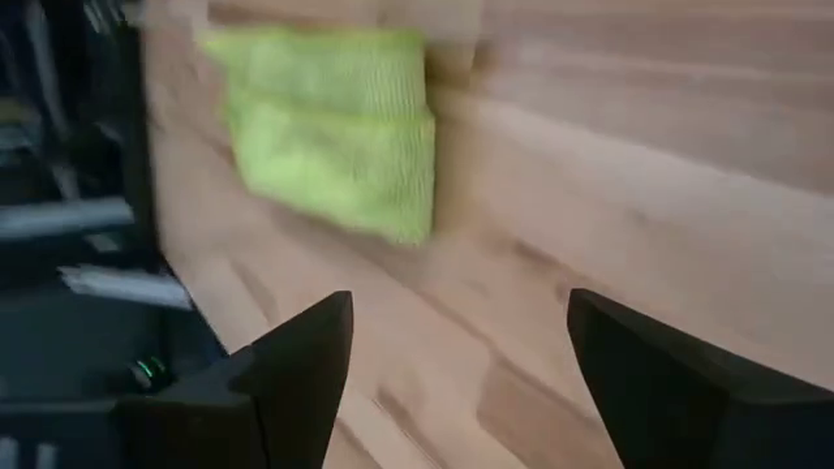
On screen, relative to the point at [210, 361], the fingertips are higher.
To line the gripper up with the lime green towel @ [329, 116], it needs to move 5 cm to the left.
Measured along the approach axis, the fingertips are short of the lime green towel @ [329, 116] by 10 cm.
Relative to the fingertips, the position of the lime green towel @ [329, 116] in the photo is higher.
